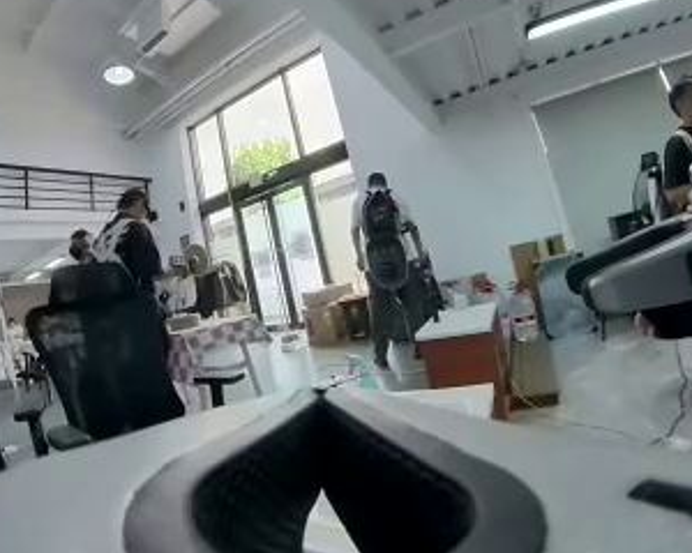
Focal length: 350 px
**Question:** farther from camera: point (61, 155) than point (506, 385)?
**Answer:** yes

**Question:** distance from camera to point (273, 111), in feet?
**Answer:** 18.1

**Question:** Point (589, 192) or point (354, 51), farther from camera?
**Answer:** point (589, 192)

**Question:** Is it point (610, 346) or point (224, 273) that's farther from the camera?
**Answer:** point (224, 273)

